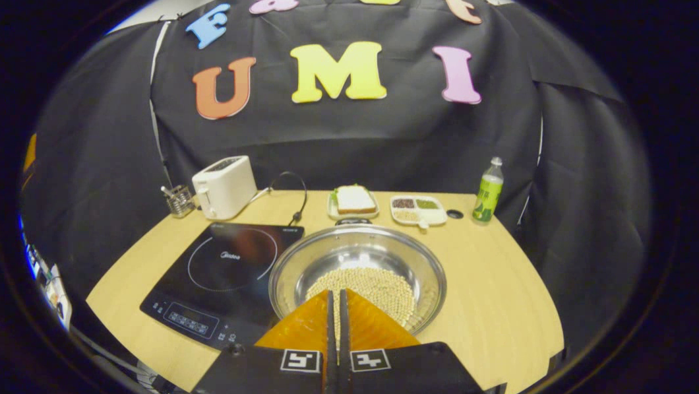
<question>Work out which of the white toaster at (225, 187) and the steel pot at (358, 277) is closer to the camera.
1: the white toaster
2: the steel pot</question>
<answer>2</answer>
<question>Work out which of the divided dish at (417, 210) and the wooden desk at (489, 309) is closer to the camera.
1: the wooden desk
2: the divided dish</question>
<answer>1</answer>
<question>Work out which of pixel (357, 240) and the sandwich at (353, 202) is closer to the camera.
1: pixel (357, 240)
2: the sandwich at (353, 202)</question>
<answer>1</answer>
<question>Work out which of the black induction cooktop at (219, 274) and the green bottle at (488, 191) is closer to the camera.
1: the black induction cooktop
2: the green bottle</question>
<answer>1</answer>
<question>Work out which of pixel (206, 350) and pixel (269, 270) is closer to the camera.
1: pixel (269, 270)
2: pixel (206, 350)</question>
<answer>2</answer>
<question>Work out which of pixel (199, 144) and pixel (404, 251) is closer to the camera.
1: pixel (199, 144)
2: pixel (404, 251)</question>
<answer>2</answer>
